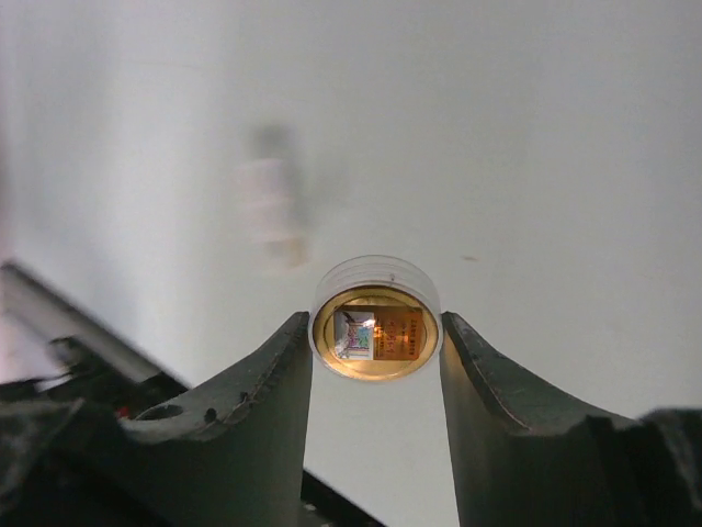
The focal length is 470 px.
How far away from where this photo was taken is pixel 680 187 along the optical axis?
220mm

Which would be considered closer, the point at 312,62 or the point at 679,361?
the point at 679,361

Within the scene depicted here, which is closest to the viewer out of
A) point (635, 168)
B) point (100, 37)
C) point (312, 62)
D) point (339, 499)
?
point (635, 168)

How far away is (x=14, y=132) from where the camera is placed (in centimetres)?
60.8

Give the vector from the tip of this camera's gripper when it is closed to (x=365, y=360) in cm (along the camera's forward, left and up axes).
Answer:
(-1.0, 0.4, -1.1)

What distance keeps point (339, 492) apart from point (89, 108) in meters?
0.45

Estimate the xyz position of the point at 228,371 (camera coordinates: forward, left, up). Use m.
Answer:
(0.095, 0.024, -0.021)

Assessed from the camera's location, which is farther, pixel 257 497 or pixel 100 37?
pixel 100 37

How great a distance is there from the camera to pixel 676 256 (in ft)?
0.74

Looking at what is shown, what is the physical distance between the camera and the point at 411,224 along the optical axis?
311 millimetres

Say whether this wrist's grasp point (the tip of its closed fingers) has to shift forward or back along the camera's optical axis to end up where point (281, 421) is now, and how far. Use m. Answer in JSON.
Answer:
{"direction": "back", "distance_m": 0.052}

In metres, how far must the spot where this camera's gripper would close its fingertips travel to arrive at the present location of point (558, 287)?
0.16

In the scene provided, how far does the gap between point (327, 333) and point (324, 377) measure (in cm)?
25.5

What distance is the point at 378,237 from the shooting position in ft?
1.07

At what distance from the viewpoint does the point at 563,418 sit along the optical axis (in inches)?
2.55

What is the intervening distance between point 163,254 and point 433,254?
0.29 metres

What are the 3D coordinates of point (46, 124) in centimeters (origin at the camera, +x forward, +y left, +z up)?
(55.9, 34.8, 15.9)

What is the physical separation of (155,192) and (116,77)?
0.12m

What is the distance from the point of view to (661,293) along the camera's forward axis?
9.19 inches

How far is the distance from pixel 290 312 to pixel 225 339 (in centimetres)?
9.3

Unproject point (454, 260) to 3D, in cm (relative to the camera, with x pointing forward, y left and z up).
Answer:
(29.8, -6.6, 0.2)

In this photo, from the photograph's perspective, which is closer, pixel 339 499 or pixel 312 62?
pixel 312 62

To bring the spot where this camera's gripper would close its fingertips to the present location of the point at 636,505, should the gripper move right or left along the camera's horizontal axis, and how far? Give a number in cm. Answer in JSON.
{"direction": "right", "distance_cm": 1.8}

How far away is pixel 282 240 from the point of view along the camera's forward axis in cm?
38.1

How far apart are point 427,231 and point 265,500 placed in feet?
0.78

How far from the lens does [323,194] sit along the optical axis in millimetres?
349

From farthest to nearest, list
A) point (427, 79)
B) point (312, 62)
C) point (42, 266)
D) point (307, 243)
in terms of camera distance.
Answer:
point (42, 266) → point (307, 243) → point (312, 62) → point (427, 79)
